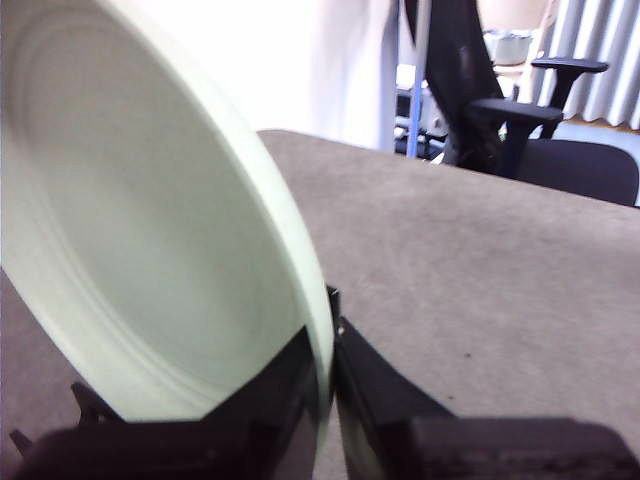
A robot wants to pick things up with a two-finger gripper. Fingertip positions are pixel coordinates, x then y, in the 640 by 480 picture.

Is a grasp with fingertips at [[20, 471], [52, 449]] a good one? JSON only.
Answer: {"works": true}

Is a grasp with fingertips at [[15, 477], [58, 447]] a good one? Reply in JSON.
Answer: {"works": true}

